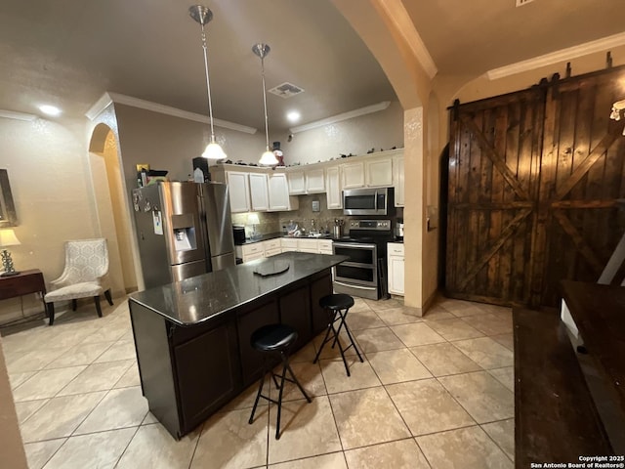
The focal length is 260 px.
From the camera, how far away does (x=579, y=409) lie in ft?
4.06

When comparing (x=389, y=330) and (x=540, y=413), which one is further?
(x=389, y=330)

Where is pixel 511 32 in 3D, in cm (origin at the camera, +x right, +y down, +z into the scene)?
(185, -188, 240)

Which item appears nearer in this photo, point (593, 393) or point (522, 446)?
point (522, 446)

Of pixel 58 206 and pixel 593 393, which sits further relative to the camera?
pixel 58 206

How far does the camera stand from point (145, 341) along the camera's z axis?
1.77 m

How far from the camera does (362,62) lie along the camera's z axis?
2812 millimetres

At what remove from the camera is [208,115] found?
14.1 ft

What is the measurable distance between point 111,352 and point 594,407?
12.7 ft

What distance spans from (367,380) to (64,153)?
5314 millimetres

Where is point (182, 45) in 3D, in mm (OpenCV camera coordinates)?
(-1213, -1758, 2391)

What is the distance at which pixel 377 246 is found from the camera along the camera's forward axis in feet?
12.1

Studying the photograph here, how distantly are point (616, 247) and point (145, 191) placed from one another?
5.25 meters

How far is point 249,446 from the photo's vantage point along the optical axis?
163 cm

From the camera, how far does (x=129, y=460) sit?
1.58m

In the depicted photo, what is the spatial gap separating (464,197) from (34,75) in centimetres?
521

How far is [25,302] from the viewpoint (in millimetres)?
3701

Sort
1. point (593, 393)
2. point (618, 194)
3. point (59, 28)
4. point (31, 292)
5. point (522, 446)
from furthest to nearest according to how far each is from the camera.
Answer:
point (31, 292), point (618, 194), point (59, 28), point (593, 393), point (522, 446)

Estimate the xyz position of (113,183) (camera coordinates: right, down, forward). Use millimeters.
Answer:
(-3529, -910, 4562)

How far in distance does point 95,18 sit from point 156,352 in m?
2.60

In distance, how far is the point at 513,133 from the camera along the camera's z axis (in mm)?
3102

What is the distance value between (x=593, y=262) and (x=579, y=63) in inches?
84.6

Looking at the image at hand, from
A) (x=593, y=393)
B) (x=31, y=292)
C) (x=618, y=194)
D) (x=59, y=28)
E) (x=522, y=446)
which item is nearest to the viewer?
(x=522, y=446)
